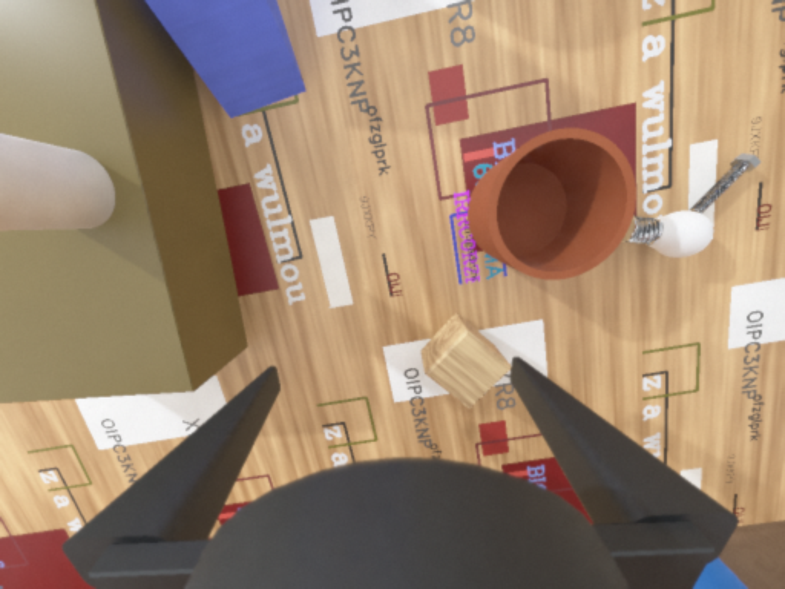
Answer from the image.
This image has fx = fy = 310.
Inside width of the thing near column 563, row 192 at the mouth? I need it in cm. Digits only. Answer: 5.3
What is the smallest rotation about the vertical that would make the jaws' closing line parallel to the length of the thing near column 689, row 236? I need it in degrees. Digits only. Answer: 8
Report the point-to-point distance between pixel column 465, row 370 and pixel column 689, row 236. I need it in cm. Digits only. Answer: 12.8
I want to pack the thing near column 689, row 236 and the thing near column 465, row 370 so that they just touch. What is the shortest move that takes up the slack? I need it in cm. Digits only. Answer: 8.7
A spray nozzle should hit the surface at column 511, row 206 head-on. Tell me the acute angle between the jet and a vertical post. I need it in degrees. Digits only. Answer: 0
